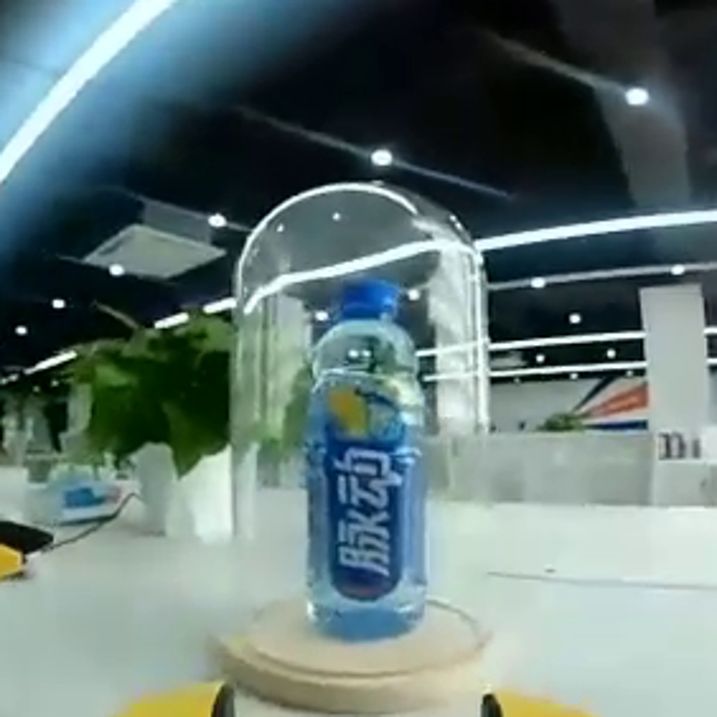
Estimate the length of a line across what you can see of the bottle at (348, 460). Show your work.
Actual size ≈ 6.5 cm
Edges: (306, 460), (420, 460)
Size in the image = 420 - 306 = 114 px
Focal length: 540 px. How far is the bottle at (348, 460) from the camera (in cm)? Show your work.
Depth = focal length × actual size / size in the image = 540 × 6.5 / 114 = 30.8 cm
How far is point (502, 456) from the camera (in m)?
1.257
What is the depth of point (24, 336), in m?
4.590
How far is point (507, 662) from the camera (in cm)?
28.9
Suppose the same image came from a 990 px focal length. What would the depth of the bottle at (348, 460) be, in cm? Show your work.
Depth = focal length × actual size / size in the image = 990 × 6.5 / 114 = 56.4 cm
